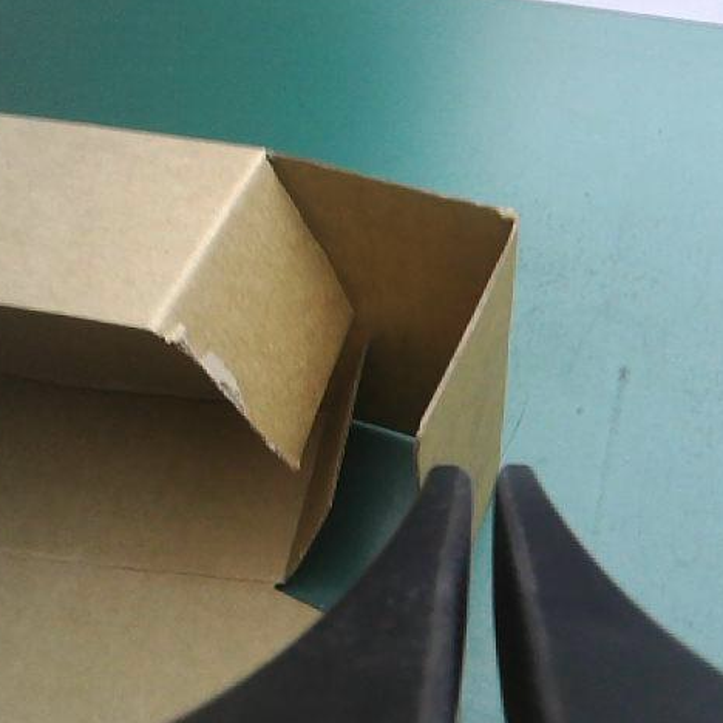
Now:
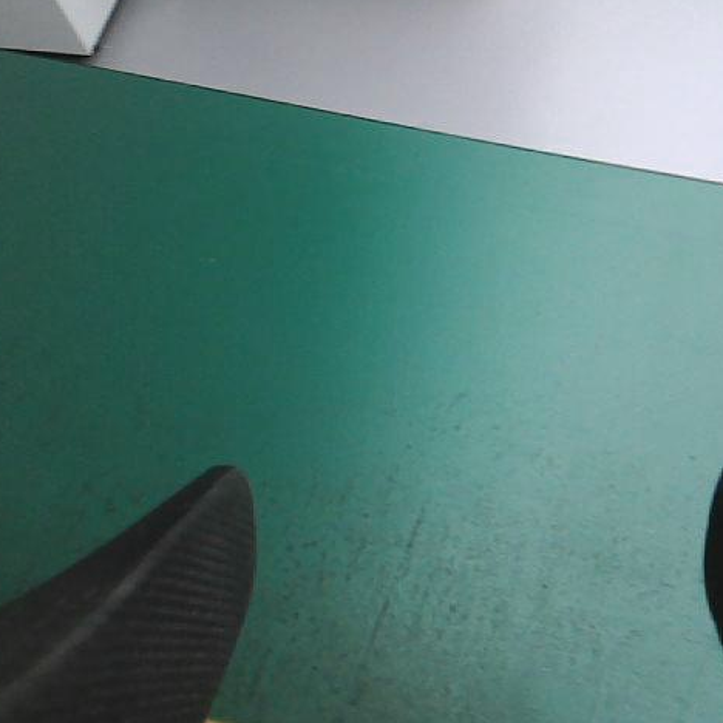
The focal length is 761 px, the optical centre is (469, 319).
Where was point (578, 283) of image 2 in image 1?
[494, 78]
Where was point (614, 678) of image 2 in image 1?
[524, 332]
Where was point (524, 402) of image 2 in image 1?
[448, 157]
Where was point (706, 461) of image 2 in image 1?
[601, 191]
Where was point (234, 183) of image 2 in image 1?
[189, 11]
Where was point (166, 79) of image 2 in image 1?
out of view
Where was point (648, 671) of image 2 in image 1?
[552, 325]
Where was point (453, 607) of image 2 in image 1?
hidden
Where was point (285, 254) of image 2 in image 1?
[236, 60]
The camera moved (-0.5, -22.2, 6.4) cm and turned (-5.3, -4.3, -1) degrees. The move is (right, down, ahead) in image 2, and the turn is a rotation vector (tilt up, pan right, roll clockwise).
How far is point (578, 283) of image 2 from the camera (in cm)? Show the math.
Same point in image 1: (494, 78)
Lens distortion: small
Corrected for the turn = (494, 78) rotated by (5.3, 4.3, 1) degrees = (558, -3)
Parallax in y = -3 - 283 = -286 px
Pixels from centre = -3 - 319 = -322 px
Depth = (focal length · move down - pixels from centre · move ahead) / parallax = (761 · (-22.2) - (-322) · 6.4) / (-286) = (-16894.2 - (-2060.8)) / (-286) = -14833.4 / (-286) = 51.9 cm
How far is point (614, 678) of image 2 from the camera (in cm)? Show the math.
Same point in image 1: (524, 332)
Lens distortion: small
Corrected for the turn = (524, 332) rotated by (5.3, 4.3, 1) degrees = (582, 263)
Parallax in y = 263 - 678 = -415 px
Pixels from centre = 263 - 319 = -56 px
Depth = (focal length · move down - pixels from centre · move ahead) / parallax = (761 · (-22.2) - (-56) · 6.4) / (-415) = (-16894.2 - (-358.4)) / (-415) = -16535.8 / (-415) = 39.8 cm
